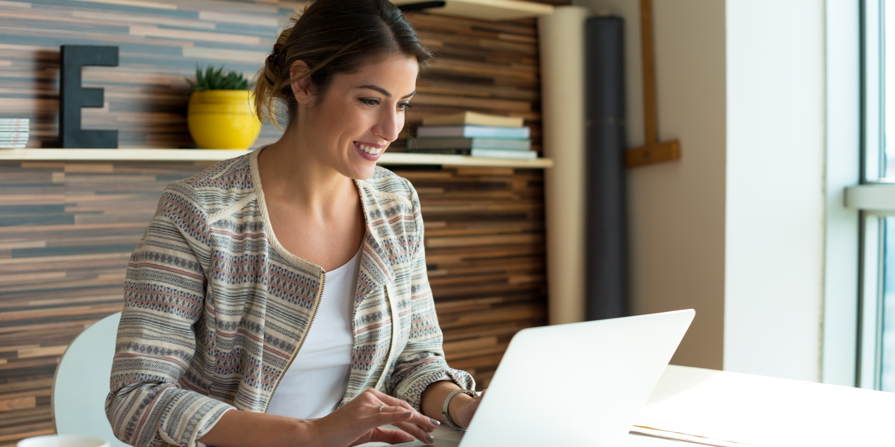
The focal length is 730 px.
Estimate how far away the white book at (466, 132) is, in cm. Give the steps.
Endpoints: (416, 131), (529, 132)
Physical span: about 39.1 cm
Apparent span = sqrt((529 - 416)^2 + (132 - 131)^2) = 113 px
Depth = focal length * physical span / apparent span = 730 * 39.1 / 113 = 252.6 cm
